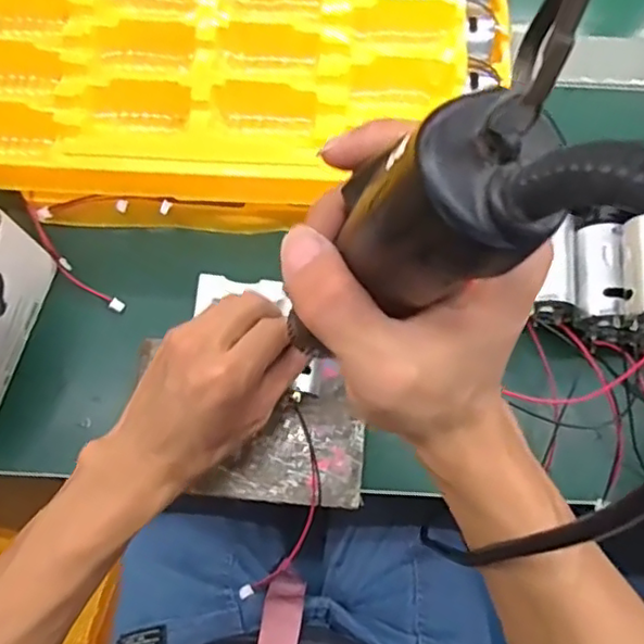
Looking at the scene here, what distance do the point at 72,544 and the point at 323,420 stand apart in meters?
0.168

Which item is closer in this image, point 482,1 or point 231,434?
point 231,434

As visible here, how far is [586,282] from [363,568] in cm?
33.3

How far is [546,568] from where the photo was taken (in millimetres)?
239

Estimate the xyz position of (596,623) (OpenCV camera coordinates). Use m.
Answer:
(0.104, 0.115, 0.237)

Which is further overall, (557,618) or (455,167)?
(557,618)

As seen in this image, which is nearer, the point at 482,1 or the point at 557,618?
the point at 557,618

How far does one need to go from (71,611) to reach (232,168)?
0.908ft

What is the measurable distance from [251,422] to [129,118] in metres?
0.223

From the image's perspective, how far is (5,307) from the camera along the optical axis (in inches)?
15.42

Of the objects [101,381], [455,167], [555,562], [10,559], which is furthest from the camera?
[101,381]

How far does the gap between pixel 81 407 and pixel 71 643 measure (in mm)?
589

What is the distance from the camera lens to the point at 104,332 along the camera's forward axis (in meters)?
0.448

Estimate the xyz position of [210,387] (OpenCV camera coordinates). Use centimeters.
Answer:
(-5.3, 3.3, 31.2)

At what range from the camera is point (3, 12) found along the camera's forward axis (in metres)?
0.458

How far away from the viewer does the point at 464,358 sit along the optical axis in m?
0.202

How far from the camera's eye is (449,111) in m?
0.142

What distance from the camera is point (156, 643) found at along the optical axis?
518 millimetres

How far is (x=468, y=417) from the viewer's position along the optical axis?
0.730 feet

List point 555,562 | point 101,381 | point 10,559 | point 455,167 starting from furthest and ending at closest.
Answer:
point 101,381
point 10,559
point 555,562
point 455,167

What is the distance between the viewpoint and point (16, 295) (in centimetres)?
40.2

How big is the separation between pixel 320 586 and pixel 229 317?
0.367 metres

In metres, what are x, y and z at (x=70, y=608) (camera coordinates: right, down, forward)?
(-0.131, 0.150, 0.327)
